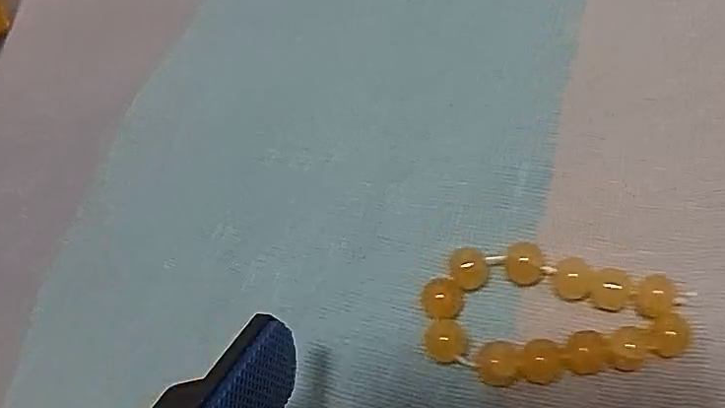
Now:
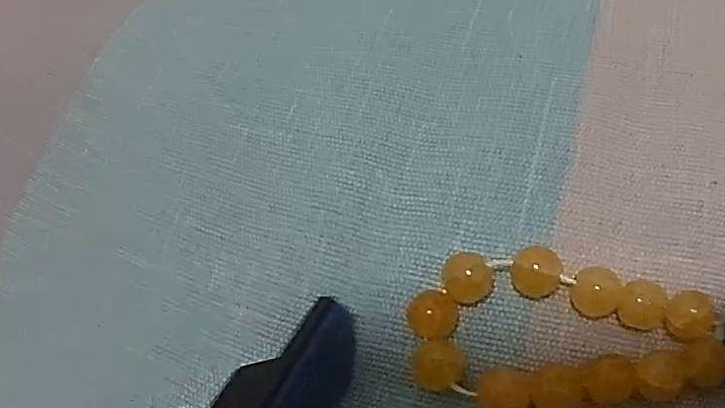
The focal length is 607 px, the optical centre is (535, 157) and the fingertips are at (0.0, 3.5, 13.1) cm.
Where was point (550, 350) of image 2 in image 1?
[536, 327]
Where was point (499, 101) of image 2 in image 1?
[491, 123]
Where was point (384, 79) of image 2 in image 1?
[391, 106]
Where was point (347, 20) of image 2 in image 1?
[357, 57]
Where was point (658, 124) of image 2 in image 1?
[628, 138]
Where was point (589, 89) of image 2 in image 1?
[568, 111]
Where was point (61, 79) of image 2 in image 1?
[101, 113]
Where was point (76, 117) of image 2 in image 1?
[118, 147]
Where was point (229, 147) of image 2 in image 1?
[258, 168]
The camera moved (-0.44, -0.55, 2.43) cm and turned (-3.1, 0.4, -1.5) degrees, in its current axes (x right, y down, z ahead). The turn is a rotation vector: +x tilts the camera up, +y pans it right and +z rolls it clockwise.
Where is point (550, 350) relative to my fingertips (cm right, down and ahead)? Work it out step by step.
Same point in image 1: (536, 327)
Lens distortion: small
Corrected for the turn = (536, 327) rotated by (3.1, -0.4, 1.5) degrees = (528, 292)
Disparity in y = 292 - 350 = -58 px
Pixels from centre = 292 - 157 = 135 px
Depth = (focal length * move down - pixels from centre * move ahead) / disparity = (607 * (-0.55) - 135 * 2.43) / (-58) = (-333.85 - 328.05) / (-58) = -661.9 / (-58) = 11.4 cm
Right of the camera ≈ 0.3 cm
Down from the camera ≈ 3.8 cm
Offset = (right, down, depth) - fingertips = (0.3, 3.8, 11.4) - (0.0, 3.5, 13.1) = (0.3, 0.3, -1.7) cm
Between the fingers? yes
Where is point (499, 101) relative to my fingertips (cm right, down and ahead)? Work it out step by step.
Same point in image 1: (491, 123)
Lens distortion: too large to triangulate
Depth ≈ 14.2 cm
Right of the camera = (x - centre x) * depth / focal length = (499 - 535) * 14.2 / 607 = -0.8 cm
Down from the camera = (y - centre y) * depth / focal length = (101 - 157) * 14.2 / 607 = -1.3 cm
Offset = (right, down, depth) - fingertips = (-0.8, -1.3, 14.2) - (0.0, 3.5, 13.1) = (-0.8, -4.8, 1.1) cm
Between the fingers? no
